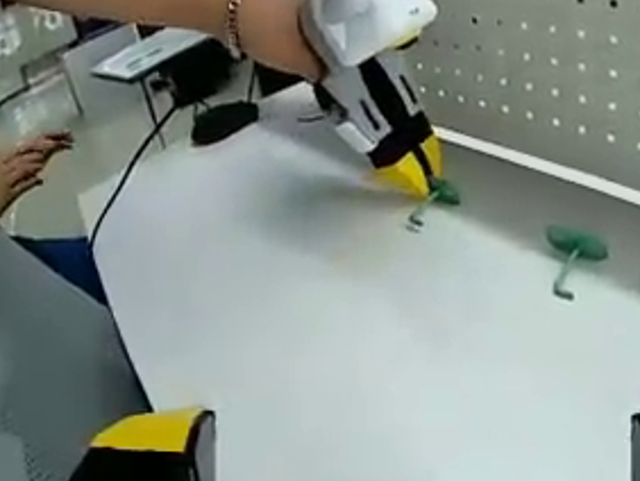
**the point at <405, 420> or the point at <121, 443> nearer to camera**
The point at <121, 443>

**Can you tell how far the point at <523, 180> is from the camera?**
About 376 mm

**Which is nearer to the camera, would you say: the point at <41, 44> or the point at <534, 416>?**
The point at <534, 416>

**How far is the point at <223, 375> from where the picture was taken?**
About 295 mm

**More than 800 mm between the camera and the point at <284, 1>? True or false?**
False

